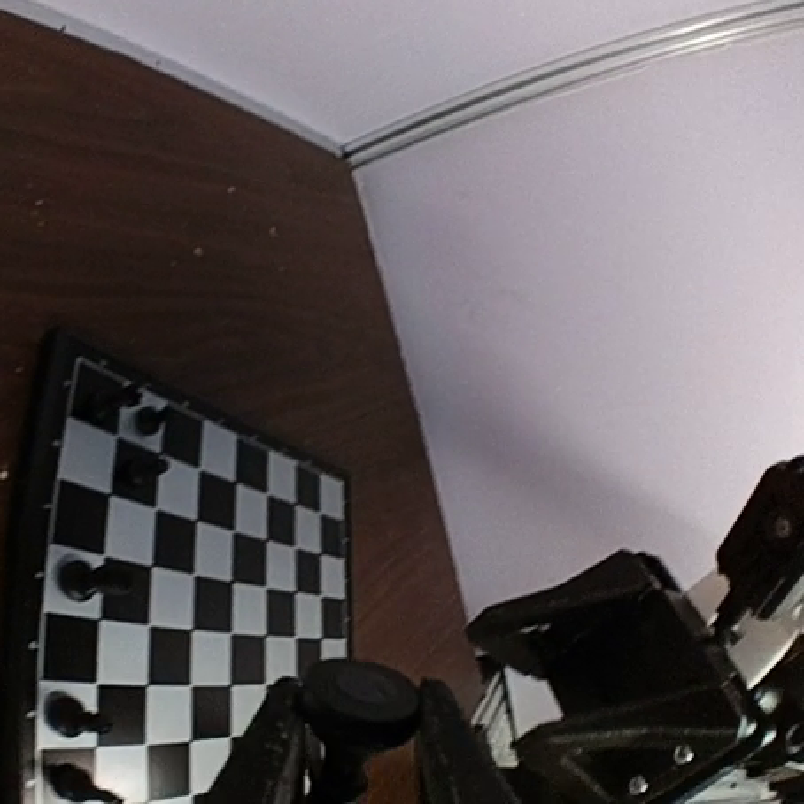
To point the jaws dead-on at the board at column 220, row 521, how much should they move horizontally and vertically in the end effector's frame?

left: 8.5 cm and down: 12.5 cm

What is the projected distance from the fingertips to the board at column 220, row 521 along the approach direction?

about 22.1 cm

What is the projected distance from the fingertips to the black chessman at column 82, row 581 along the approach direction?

about 12.2 cm

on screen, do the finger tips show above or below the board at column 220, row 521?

below

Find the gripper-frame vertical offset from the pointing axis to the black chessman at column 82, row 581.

down: 9.0 cm

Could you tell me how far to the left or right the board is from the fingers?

left: 8.5 cm

